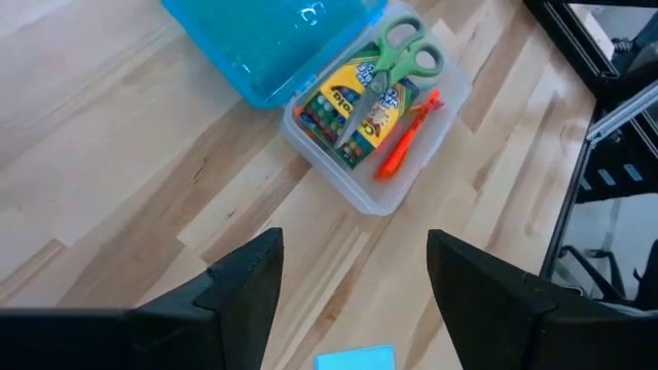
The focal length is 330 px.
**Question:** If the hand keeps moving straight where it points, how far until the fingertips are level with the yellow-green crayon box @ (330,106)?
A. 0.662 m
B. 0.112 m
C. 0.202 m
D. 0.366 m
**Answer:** C.

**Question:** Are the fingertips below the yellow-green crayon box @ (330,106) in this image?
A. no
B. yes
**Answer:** B.

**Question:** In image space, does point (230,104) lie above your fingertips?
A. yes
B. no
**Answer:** A.

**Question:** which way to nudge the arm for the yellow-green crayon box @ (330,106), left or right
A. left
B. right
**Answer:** A.

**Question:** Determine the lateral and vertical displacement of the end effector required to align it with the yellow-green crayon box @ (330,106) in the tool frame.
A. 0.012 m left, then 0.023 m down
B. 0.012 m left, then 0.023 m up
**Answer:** B.

